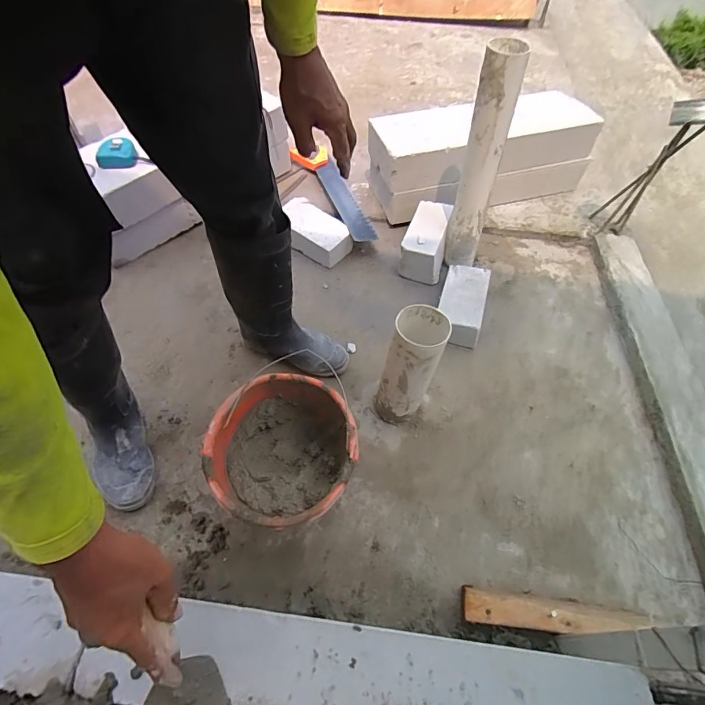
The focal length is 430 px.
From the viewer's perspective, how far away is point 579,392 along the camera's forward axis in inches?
36.90

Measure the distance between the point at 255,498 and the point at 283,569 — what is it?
0.137m

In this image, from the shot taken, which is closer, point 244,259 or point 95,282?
point 95,282

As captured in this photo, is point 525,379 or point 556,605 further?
point 525,379

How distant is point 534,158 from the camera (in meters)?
1.452

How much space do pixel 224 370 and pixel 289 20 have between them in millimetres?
666

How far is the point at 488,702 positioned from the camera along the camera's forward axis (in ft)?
1.449

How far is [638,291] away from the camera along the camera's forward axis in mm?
1077

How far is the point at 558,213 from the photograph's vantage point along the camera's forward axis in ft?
4.209

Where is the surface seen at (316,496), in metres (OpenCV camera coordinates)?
(-0.056, 0.226, 0.679)

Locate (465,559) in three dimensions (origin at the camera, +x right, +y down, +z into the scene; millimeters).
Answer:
(192, 352, 736)

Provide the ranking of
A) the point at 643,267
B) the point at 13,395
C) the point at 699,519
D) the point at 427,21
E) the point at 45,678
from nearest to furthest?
the point at 13,395, the point at 45,678, the point at 699,519, the point at 643,267, the point at 427,21

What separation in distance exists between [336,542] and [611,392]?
26.72 inches

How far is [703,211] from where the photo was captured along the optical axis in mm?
1375

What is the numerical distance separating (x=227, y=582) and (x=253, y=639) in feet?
0.844

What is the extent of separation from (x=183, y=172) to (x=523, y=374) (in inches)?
30.56

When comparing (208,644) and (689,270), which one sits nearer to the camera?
(208,644)

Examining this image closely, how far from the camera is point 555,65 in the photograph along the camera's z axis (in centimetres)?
198.3

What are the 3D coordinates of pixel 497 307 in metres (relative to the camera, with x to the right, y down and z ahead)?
(0.362, -0.113, 1.079)

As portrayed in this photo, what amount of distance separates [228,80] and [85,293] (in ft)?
1.002

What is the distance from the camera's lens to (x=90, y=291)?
51.3cm

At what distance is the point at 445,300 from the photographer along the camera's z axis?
1.003m

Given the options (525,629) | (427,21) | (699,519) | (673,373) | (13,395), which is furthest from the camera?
(427,21)
